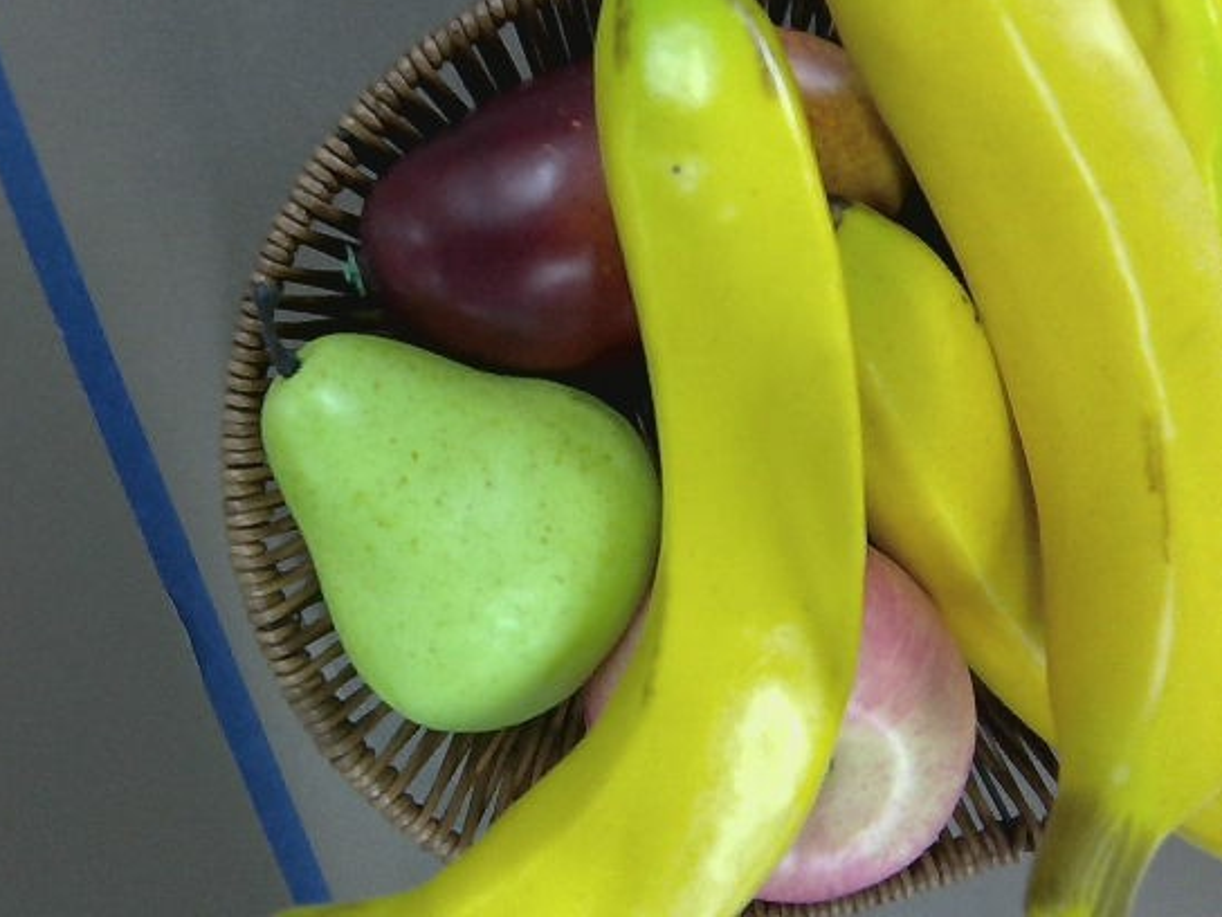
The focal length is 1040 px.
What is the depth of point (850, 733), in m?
0.206
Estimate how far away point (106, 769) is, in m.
0.275
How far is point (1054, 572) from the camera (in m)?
0.196
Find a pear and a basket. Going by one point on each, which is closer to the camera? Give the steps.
Pear: pixel (477, 511), depth ≈ 19.4 cm
Basket: pixel (443, 783), depth ≈ 24.4 cm
Depths: 19.4 < 24.4
Closer: pear
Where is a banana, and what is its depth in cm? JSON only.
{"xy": [1011, 84], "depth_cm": 17.1}
